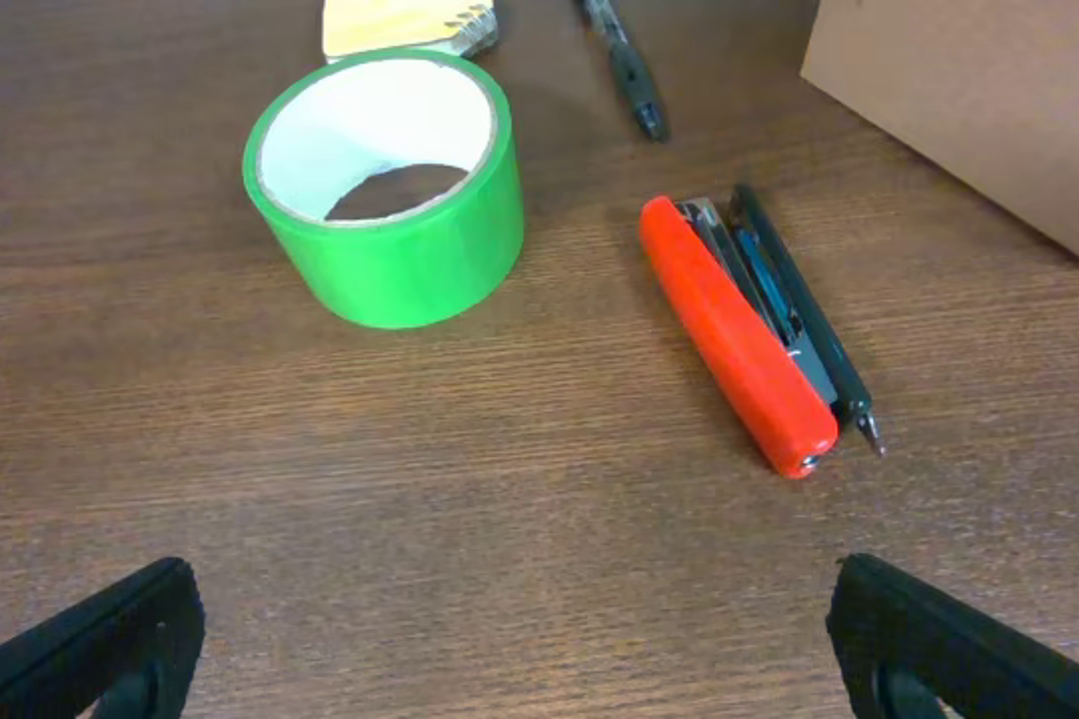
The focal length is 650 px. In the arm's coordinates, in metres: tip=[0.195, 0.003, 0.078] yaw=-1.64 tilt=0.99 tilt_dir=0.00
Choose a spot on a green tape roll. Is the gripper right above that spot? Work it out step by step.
Green tape roll: pixel (396, 108)
Going straight down, the gripper lands at: (556, 658)
Error right in the image: about -0.057 m
Error up in the image: about 0.188 m
Image right, in the arm's axes = (cos(yaw), sin(yaw)) = (cos(-1.64), sin(-1.64)) = (-0.069, -0.998)
Image up, in the arm's axes = (-sin(yaw), cos(yaw)) = (0.998, -0.069)
Move = error right * image right + error up * image up = -0.057 * (-0.069, -0.998) + 0.188 * (0.998, -0.069) = (0.192, 0.044) m
New position = tip + move = (0.195, 0.003) + (0.192, 0.044) = (0.387, 0.047) m
Length of the move = sqrt(0.192^2 + 0.044^2) = 0.197 m
Lined up (within 0.02 m)? 0.197 >= 0.02, so no
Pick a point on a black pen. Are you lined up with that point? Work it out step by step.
Black pen: pixel (632, 76)
Going straight down, the gripper lands at: (556, 658)
Error right in the image: about 0.036 m
Error up in the image: about 0.230 m
Image right, in the arm's axes = (cos(yaw), sin(yaw)) = (cos(-1.64), sin(-1.64)) = (-0.069, -0.998)
Image up, in the arm's axes = (-sin(yaw), cos(yaw)) = (0.998, -0.069)
Move = error right * image right + error up * image up = 0.036 * (-0.069, -0.998) + 0.230 * (0.998, -0.069) = (0.227, -0.052) m
New position = tip + move = (0.195, 0.003) + (0.227, -0.052) = (0.422, -0.049) m
Length of the move = sqrt(0.227^2 + (-0.052)^2) = 0.233 m
Lined up (within 0.02 m)? 0.233 >= 0.02, so no
